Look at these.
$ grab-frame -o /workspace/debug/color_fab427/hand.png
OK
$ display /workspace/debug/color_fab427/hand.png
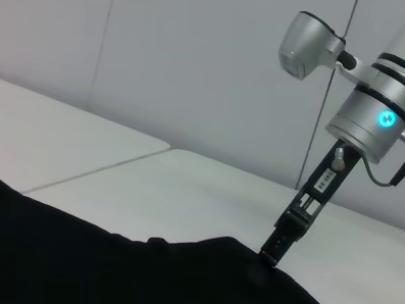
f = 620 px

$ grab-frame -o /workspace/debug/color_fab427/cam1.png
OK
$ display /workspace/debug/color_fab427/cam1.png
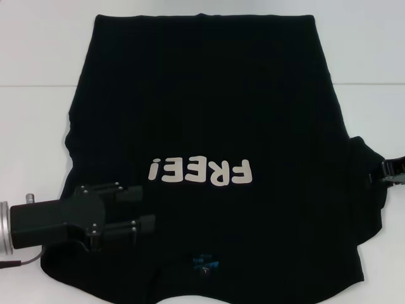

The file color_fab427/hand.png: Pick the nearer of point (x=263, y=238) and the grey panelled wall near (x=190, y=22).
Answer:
point (x=263, y=238)
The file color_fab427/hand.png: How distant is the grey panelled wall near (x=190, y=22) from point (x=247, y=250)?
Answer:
approx. 43.4 centimetres
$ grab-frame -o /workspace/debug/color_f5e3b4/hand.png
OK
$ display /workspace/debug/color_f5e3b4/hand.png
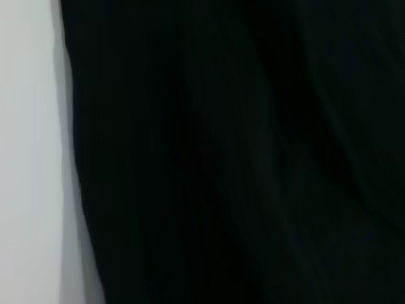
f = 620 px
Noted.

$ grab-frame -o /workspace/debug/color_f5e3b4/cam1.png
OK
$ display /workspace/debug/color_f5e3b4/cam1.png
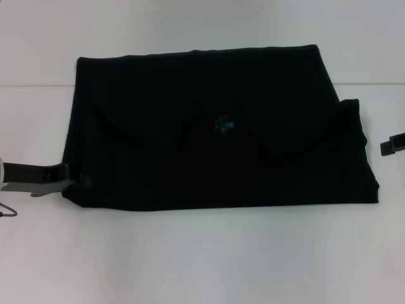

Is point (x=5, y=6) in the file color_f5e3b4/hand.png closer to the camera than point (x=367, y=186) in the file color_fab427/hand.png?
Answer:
yes
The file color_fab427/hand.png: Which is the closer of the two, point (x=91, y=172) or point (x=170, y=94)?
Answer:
point (x=91, y=172)
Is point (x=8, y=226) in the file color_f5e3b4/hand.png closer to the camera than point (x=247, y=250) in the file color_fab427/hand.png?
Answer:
yes
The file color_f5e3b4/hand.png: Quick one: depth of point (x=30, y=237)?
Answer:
approx. 18.8 centimetres
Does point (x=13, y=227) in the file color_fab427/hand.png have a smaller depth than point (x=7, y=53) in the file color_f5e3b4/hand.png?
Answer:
no
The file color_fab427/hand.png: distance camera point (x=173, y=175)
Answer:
approx. 78.5 centimetres
